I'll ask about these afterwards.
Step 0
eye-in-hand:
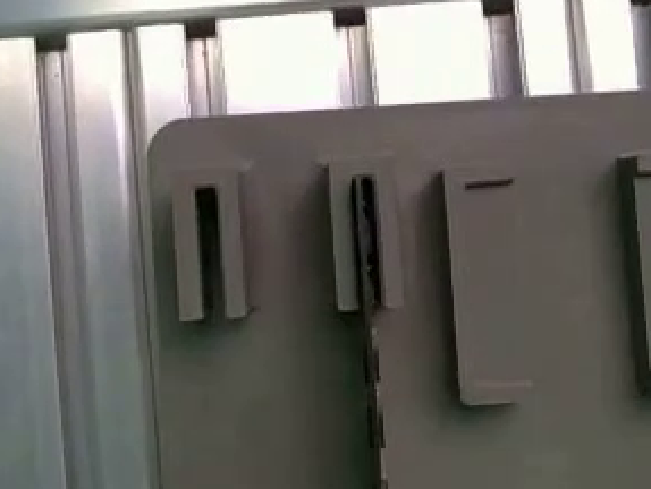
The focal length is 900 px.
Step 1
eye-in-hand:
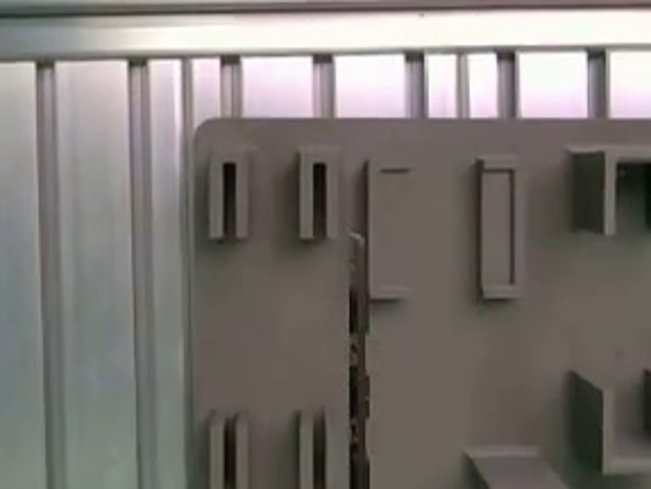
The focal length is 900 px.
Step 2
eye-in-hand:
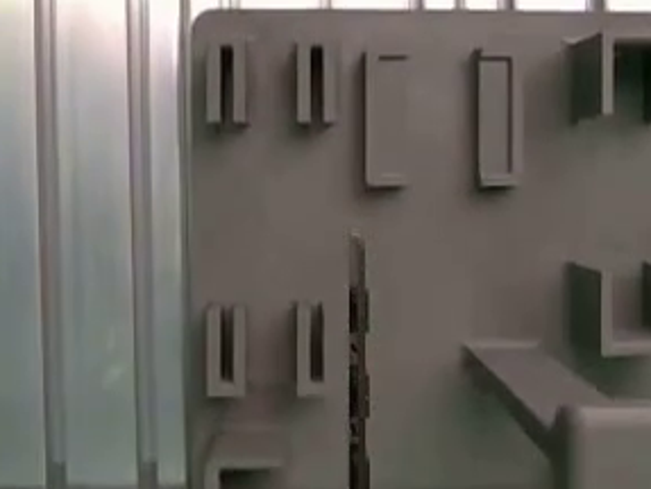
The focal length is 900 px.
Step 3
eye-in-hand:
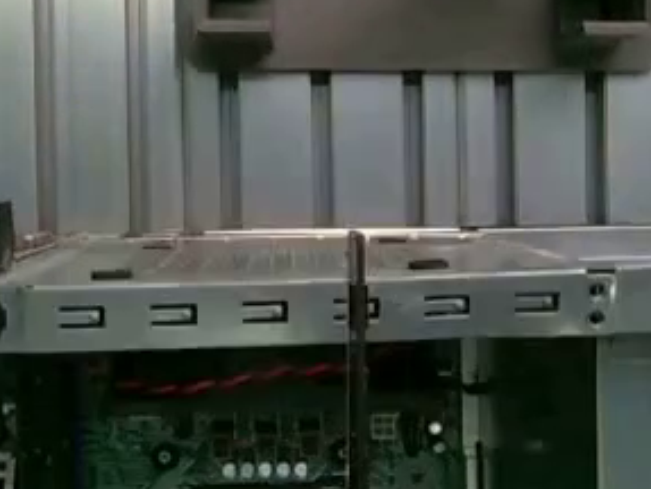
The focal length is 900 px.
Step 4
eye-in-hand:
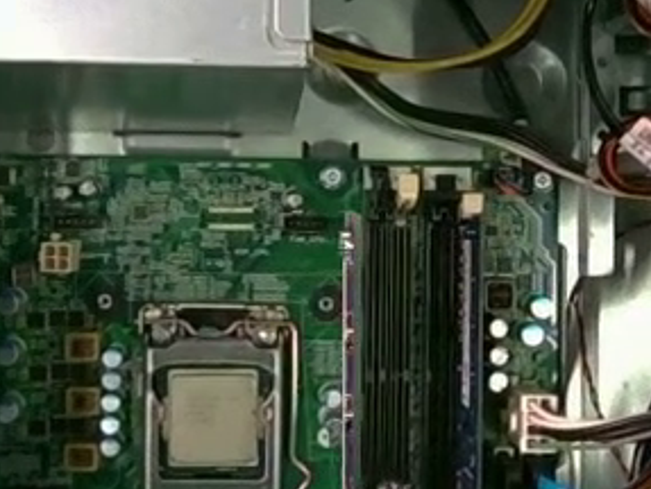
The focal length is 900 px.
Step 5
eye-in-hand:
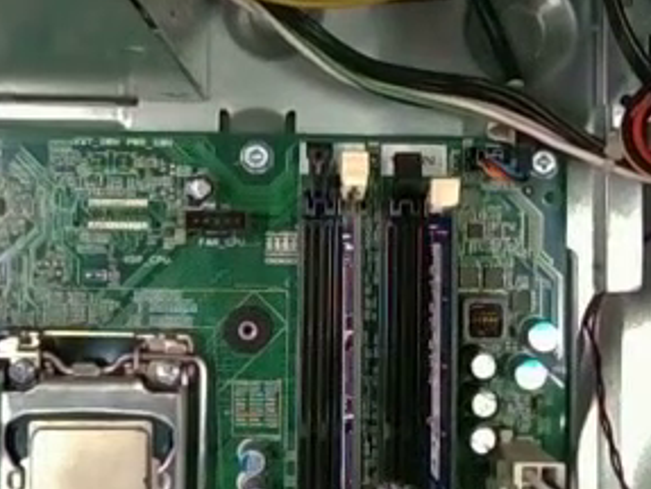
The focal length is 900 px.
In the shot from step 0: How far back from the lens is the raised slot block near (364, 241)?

20.6 cm

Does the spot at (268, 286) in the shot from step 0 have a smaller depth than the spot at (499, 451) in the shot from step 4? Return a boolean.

true

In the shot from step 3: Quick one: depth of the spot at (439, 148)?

38.7 cm

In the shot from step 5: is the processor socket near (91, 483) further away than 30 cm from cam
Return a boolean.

false

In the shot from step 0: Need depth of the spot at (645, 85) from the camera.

24.2 cm

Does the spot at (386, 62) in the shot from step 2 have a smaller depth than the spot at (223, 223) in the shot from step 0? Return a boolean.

false

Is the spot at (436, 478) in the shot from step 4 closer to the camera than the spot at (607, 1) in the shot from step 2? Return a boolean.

true

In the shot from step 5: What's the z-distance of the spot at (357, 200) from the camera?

22.0 cm

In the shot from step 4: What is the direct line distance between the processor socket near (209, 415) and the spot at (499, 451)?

9.8 cm

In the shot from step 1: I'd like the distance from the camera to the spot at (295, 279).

38.2 cm

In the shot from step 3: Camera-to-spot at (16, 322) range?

21.6 cm

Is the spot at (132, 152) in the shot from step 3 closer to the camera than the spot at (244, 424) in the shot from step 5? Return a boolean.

false

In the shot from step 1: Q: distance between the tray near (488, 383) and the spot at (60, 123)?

21.4 cm

